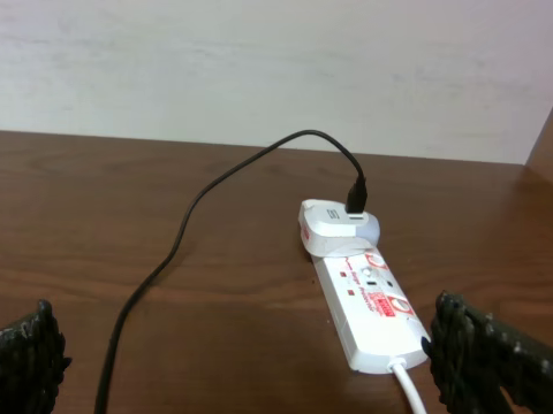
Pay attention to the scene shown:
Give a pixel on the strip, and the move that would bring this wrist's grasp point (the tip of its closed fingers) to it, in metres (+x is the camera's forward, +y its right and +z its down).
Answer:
(370,309), offset (0.205, 0.082, 0.046)

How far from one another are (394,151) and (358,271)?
1.264ft

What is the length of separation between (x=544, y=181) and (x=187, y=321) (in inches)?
25.04

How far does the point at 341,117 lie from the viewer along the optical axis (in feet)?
2.030

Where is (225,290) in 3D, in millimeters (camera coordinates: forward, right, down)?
(332, -46, 74)

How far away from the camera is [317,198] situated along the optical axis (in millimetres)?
501

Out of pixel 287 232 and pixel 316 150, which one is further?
pixel 316 150

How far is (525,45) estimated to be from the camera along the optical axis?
600 millimetres

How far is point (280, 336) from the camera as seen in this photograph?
0.297 m

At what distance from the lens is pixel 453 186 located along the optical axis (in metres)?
0.587

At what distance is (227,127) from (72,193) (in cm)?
26.3

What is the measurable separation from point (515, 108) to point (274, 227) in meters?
0.489

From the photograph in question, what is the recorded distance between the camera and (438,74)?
1.986ft

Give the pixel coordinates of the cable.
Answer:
(175,248)

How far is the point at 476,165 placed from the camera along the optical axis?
681 millimetres

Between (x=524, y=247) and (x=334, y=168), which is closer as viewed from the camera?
(x=524, y=247)

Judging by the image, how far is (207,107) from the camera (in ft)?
1.889

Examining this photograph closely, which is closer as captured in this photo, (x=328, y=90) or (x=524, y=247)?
(x=524, y=247)

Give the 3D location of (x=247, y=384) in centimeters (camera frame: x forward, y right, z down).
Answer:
(25.7, -2.1, 12.3)
